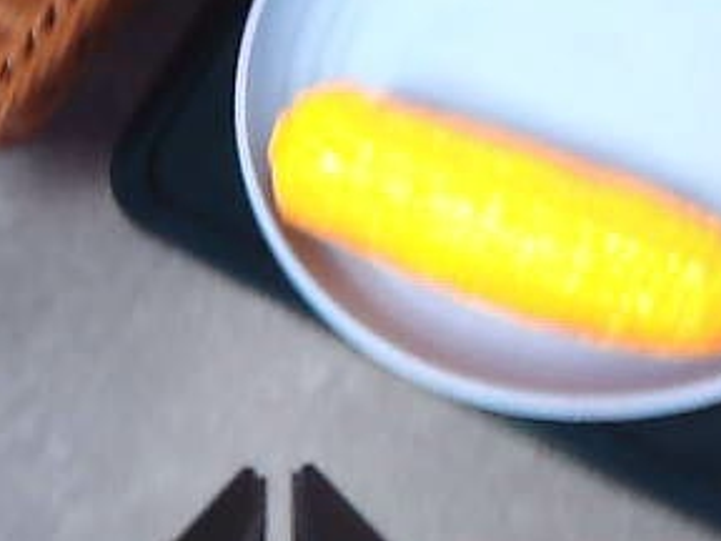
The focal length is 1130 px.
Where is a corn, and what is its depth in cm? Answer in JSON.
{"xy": [567, 244], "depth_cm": 27.4}
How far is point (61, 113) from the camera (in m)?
0.386
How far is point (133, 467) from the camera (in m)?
0.330
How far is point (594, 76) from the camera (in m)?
0.330
